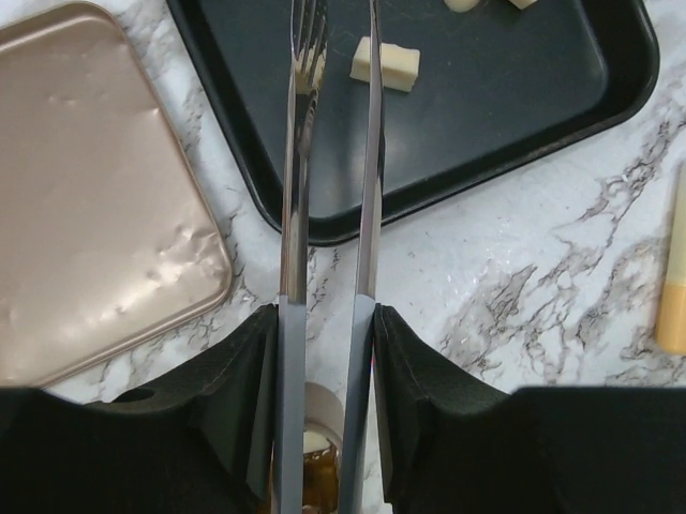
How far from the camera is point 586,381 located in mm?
258

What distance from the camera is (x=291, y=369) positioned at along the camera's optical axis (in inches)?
4.94

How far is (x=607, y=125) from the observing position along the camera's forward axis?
23.1cm

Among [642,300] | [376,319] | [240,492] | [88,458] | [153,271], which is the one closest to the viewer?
[88,458]

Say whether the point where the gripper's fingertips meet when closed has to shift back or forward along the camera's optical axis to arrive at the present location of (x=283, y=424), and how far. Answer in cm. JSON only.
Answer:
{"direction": "back", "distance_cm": 2.8}

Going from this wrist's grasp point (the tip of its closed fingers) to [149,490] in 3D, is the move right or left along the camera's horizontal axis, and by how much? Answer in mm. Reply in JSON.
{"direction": "left", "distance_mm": 19}

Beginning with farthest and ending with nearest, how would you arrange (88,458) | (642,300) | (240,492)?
1. (642,300)
2. (240,492)
3. (88,458)

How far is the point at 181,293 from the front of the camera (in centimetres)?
23.9

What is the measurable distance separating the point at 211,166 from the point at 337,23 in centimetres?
11.2

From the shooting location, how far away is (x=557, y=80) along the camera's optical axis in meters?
0.252

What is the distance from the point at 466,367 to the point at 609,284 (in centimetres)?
10.3

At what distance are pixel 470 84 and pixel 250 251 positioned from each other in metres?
0.164

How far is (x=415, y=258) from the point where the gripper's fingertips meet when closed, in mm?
114

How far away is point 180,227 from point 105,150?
0.199 ft

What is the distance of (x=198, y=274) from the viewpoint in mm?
239

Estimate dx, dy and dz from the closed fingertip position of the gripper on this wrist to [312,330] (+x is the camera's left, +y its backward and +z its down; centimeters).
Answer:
(1.3, -9.9, 2.1)

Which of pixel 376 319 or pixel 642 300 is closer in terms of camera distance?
pixel 376 319

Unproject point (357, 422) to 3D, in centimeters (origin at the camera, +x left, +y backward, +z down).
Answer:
(-0.3, -12.1, 4.6)

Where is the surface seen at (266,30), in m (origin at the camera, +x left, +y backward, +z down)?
(0.047, -0.242, -0.135)

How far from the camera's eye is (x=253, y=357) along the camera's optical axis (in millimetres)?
100

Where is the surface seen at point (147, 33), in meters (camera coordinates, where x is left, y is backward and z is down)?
(0.115, -0.239, -0.132)

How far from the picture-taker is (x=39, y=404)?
3.5 cm

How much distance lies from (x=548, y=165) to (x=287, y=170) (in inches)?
7.21

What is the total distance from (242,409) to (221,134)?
7.61 inches

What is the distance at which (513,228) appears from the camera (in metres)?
0.254

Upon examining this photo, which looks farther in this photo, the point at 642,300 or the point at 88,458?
the point at 642,300

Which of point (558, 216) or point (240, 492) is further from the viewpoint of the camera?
point (558, 216)
